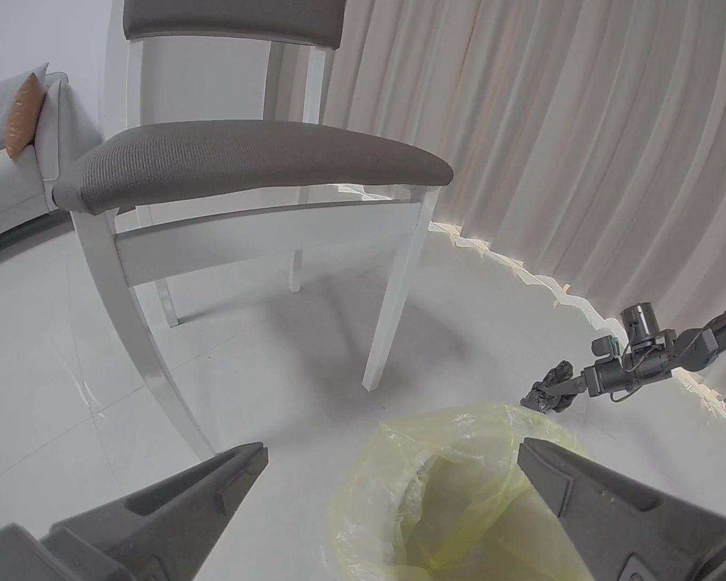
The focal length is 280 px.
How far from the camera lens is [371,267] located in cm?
96.6

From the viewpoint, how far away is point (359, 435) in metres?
0.466

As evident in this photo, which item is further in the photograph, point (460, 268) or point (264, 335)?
point (460, 268)

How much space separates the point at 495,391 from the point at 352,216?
1.813 ft

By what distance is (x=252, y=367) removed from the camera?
548mm

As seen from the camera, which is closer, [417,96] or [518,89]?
[518,89]

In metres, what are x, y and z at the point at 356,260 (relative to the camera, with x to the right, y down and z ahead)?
(-0.024, -0.106, 0.988)

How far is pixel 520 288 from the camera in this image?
1.064 m

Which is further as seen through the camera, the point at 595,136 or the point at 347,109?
the point at 347,109

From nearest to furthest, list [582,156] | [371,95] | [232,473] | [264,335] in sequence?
[232,473] < [264,335] < [582,156] < [371,95]

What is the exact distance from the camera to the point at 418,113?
1.242m

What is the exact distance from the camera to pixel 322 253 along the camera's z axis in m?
0.990

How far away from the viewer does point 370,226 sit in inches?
11.92

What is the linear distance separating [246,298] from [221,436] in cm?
38.9

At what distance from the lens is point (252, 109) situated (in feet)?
6.246

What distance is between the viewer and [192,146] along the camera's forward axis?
171 millimetres

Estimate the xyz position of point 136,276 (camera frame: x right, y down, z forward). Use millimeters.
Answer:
(-175, -13, 180)

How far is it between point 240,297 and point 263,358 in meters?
0.223

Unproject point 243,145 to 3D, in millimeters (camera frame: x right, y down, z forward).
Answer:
(-91, -110, 188)

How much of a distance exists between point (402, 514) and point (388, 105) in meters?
1.647

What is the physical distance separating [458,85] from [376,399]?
1414 millimetres

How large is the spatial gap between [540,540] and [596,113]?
4.355 feet

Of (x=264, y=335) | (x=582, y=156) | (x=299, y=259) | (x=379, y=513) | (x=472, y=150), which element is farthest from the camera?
(x=472, y=150)
